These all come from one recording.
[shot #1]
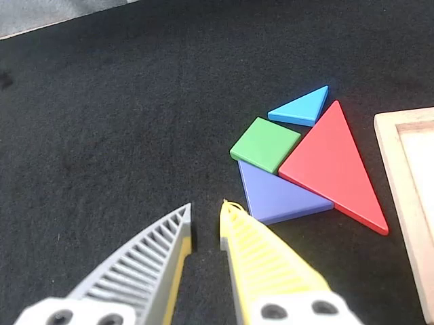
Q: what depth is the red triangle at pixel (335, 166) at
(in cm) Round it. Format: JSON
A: {"value_cm": 19}
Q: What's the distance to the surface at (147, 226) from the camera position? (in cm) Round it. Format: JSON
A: {"value_cm": 21}
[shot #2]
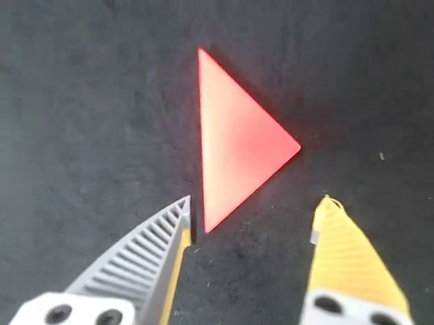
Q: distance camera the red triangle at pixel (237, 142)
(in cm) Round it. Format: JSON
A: {"value_cm": 16}
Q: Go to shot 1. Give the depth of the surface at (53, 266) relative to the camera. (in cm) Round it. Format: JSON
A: {"value_cm": 21}
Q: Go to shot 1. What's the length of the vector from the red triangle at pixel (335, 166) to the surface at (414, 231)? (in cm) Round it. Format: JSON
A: {"value_cm": 5}
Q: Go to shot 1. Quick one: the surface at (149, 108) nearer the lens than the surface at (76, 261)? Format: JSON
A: {"value": false}
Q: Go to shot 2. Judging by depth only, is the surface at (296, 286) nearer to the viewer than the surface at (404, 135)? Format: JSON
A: {"value": false}
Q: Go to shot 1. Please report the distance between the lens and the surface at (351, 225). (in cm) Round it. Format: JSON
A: {"value_cm": 17}
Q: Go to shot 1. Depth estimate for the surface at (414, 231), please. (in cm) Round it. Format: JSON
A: {"value_cm": 16}
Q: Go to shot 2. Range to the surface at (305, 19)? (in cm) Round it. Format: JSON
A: {"value_cm": 15}
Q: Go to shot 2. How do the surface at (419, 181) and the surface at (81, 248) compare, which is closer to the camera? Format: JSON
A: {"value": "surface at (419, 181)"}
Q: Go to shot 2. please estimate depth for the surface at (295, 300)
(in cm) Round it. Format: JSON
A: {"value_cm": 18}
